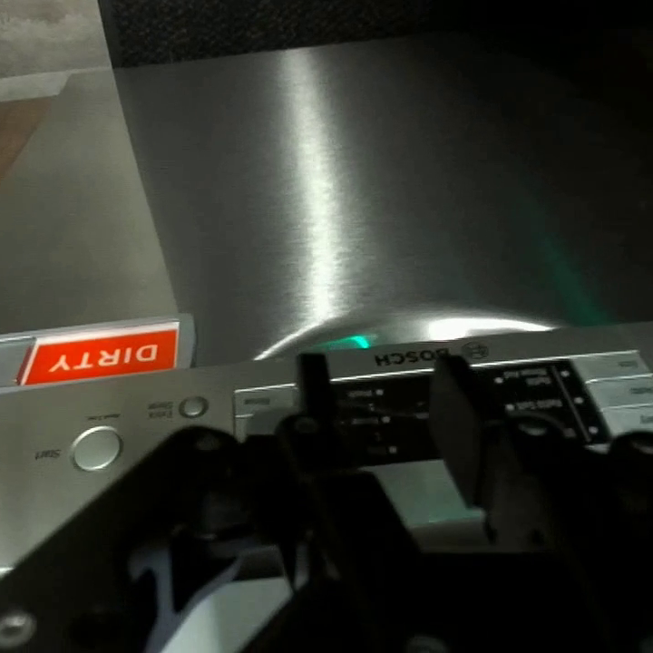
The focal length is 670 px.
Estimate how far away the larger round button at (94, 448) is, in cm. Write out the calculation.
True span ~ 2.2 cm
Edge pixels: (71, 457), (121, 440)
Apparent span = sqrt((121 - 71)**2 + (457 - 440)**2) = 53 px
Distance from the camera = focal length * true span / apparent span = 670 * 2.2 / 53 = 27.8 cm
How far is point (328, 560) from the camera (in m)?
0.087
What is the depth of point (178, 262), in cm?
42.8
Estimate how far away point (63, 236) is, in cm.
47.6
